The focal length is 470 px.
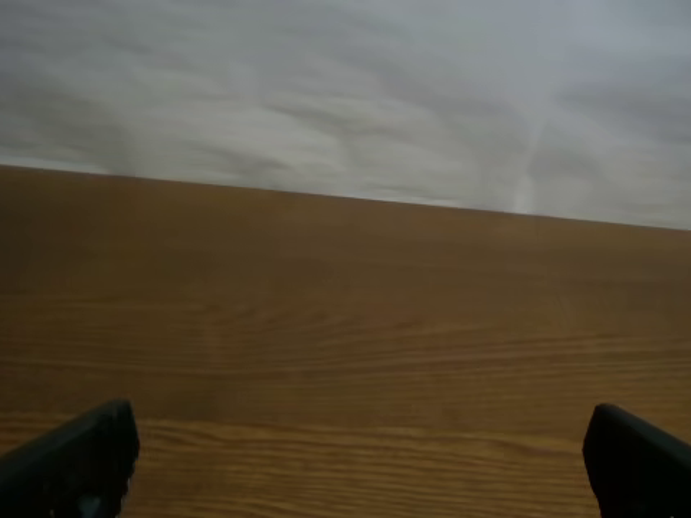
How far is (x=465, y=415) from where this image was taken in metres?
0.33

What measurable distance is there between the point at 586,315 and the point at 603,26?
343 mm

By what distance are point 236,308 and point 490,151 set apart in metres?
0.39

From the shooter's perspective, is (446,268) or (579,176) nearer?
(446,268)

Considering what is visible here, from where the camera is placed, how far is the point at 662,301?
48.6 cm

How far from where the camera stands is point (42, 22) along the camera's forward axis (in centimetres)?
52.4

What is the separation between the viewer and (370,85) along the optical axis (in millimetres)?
566

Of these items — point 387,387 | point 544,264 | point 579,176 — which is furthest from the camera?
point 579,176

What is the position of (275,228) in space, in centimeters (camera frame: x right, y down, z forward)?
(-7.9, -3.5, 53.6)

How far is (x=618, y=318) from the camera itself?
0.45 m

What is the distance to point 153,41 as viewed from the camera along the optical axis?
536 mm

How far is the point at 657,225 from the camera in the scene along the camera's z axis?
2.161 ft

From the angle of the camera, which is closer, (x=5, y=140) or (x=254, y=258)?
(x=254, y=258)

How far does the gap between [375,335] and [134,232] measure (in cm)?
28.5

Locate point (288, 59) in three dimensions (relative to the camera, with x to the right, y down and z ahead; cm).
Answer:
(-6.6, -23.5, 55.0)

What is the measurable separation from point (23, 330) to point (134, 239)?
151 millimetres

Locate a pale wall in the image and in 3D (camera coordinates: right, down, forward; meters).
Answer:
(366, 87), at (0.026, -0.210, 0.567)

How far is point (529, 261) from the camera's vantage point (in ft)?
1.75
